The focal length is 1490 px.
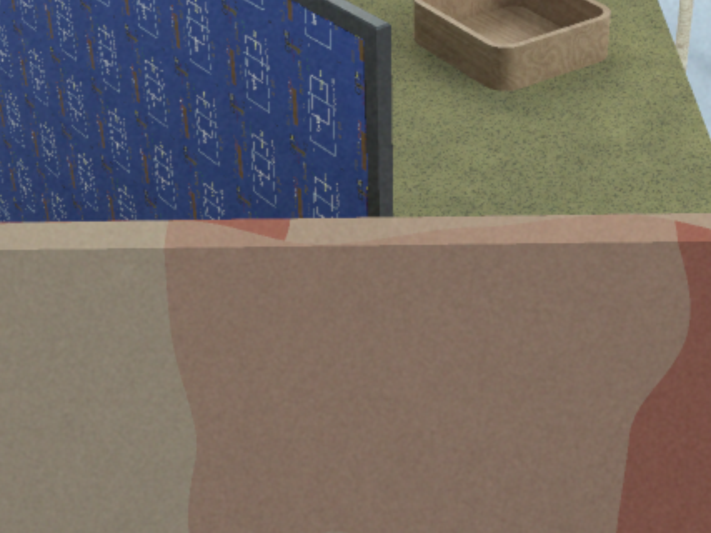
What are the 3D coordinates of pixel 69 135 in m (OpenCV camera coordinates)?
(-0.190, -0.087, 0.978)

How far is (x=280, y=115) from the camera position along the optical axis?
0.733m

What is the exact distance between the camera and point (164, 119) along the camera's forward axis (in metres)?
0.846

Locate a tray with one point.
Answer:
(507, 20)

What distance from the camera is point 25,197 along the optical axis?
1.096m

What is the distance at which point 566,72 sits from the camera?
5.080 ft

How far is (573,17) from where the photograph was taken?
1.608 m

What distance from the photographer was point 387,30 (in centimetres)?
64.2

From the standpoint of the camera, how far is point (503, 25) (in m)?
1.640

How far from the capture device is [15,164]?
1088mm
